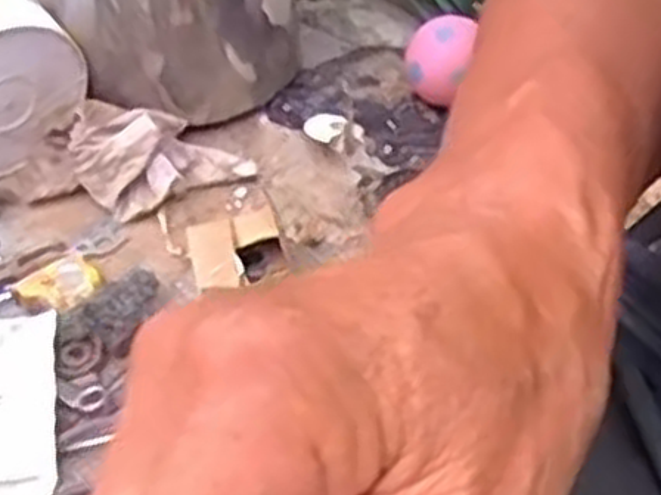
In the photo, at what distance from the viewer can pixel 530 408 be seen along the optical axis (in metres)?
0.183

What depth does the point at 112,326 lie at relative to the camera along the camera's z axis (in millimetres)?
883

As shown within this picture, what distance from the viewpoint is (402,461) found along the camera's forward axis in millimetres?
171

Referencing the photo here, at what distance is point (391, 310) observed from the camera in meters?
0.178

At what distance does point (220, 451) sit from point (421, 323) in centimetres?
3.9

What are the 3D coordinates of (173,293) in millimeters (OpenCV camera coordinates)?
(-138, 40, 956)

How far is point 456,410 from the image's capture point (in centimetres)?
17.4

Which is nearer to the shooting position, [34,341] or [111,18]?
[34,341]

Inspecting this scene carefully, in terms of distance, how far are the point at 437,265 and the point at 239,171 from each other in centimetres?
89.0

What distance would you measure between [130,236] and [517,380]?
0.868 m

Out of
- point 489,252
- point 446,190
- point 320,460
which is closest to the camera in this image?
point 320,460

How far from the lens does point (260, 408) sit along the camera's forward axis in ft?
0.529

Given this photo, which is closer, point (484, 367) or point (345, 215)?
point (484, 367)

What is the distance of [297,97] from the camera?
3.797 ft

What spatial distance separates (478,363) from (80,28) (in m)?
0.940

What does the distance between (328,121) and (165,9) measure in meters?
0.210

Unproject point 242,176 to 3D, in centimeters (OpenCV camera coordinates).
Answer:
(-8.7, -7.1, 107.1)

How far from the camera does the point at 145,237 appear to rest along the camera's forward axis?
1017 millimetres

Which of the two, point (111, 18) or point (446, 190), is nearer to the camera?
point (446, 190)

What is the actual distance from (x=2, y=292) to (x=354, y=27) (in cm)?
53.1

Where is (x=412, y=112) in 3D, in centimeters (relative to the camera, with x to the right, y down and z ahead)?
(8.5, -14.0, 111.6)

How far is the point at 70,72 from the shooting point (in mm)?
1060

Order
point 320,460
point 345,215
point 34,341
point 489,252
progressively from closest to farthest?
point 320,460 → point 489,252 → point 34,341 → point 345,215
